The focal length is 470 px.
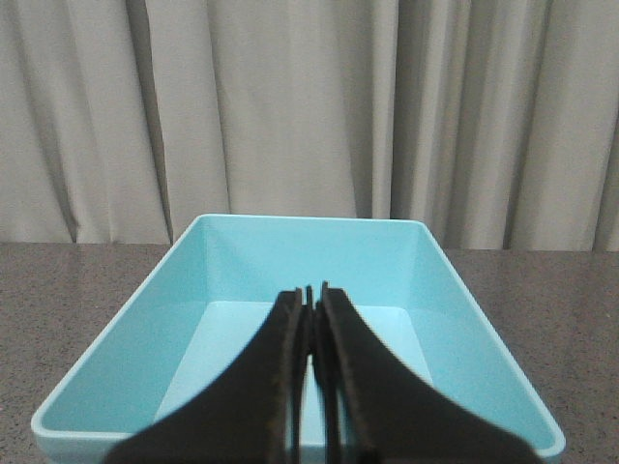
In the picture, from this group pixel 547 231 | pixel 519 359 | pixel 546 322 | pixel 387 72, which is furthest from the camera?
pixel 547 231

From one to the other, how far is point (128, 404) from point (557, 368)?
0.368 metres

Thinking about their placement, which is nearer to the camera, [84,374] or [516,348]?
[84,374]

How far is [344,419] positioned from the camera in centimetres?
7.4

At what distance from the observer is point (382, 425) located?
0.063 metres

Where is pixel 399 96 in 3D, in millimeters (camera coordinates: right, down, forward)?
(125, -159, 661)

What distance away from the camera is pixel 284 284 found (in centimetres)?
52.6

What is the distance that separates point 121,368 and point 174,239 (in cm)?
39.9

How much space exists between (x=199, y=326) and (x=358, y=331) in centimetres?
41.4

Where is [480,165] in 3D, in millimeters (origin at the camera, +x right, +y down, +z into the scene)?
(245, -65, 687)

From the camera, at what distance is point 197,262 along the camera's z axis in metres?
0.483

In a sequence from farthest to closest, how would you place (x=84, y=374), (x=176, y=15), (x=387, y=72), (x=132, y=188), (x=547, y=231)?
1. (x=547, y=231)
2. (x=132, y=188)
3. (x=387, y=72)
4. (x=176, y=15)
5. (x=84, y=374)

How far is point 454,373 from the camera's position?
357 millimetres

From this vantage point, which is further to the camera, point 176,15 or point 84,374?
point 176,15

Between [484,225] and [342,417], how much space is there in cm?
67.6

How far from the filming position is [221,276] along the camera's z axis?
524 mm

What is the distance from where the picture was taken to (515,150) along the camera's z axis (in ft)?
2.225

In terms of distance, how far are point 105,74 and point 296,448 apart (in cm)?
61.6

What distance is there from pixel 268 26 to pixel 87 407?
0.497 m

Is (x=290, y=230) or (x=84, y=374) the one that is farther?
(x=290, y=230)

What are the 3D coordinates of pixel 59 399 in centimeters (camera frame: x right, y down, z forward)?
(-12.3, 9.3, 23.4)

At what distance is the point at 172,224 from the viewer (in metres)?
0.681

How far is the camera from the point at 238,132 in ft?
2.173
